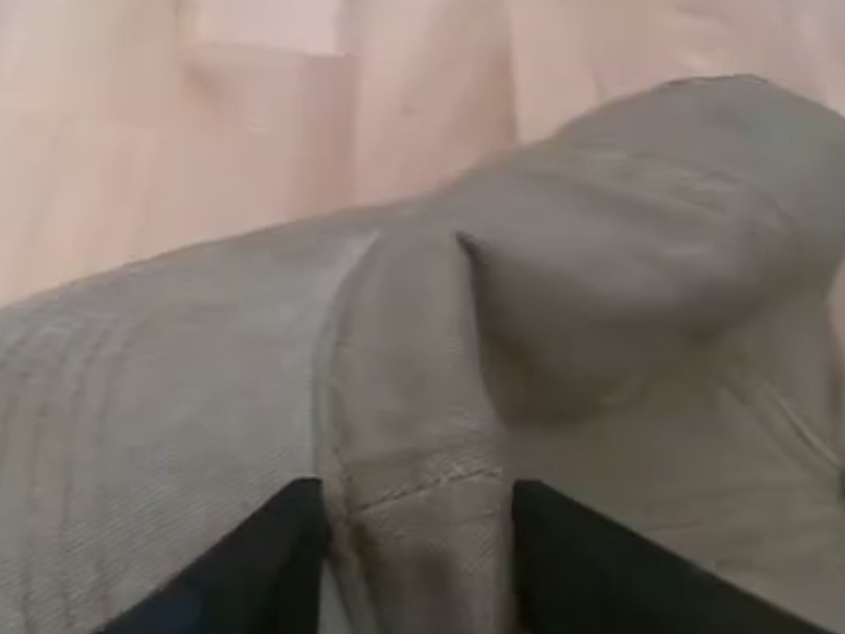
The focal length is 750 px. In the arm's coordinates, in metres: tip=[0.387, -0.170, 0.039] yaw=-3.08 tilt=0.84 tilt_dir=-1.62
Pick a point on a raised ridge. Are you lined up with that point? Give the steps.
Raised ridge: pixel (403, 487)
Going straight down, the gripper lands at: (420, 519)
Gap right in the image ≈ -0.005 m
Gap up in the image ≈ -0.001 m
Image right, in the arm's axes = (cos(yaw), sin(yaw)) = (cos(-3.08), sin(-3.08)) = (-0.998, -0.062)
Image up, in the arm's axes = (-sin(yaw), cos(yaw)) = (0.062, -0.998)
Move = gap right · image right + gap up · image up = -0.005 · (-0.998, -0.062) + (-0.001) · (0.062, -0.998) = (0.005, 0.001) m
New position = tip + move = (0.387, -0.170) + (0.005, 0.001) = (0.392, -0.169) m
Length of the move = √(0.005² + 0.001²) = 0.005 m
Lined up (within 0.02 m)? 0.005 < 0.02, so yes
